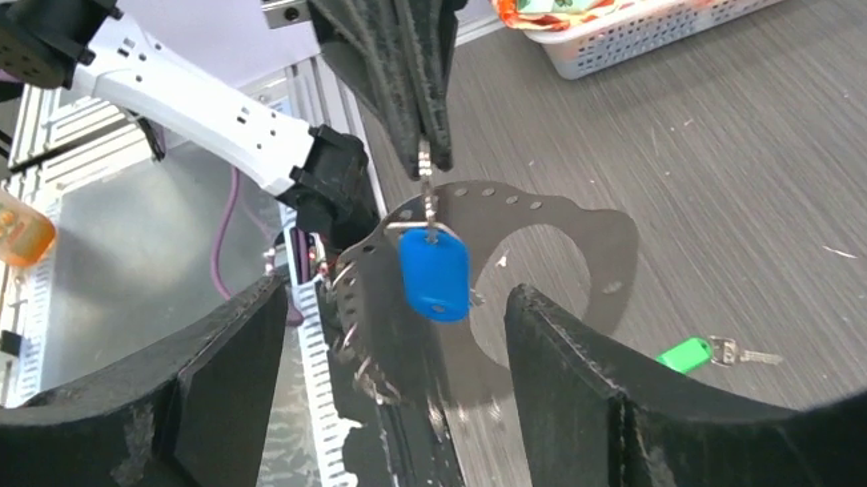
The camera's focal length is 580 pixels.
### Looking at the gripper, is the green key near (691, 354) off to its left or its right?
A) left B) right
B) right

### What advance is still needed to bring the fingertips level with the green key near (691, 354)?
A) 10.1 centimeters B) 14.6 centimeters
B) 14.6 centimeters

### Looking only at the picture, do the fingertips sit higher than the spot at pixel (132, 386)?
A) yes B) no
A) yes

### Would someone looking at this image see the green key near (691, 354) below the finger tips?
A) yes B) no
A) yes

